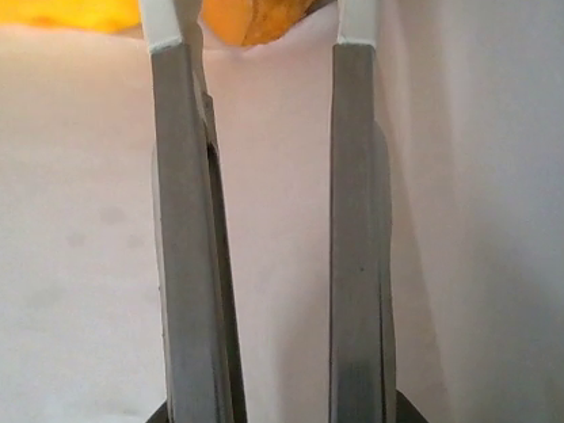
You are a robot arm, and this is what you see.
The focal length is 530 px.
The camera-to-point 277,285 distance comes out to 22 cm.
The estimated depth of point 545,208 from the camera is 22 cm.
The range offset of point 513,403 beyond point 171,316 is 14 cm.
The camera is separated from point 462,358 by 22 cm.
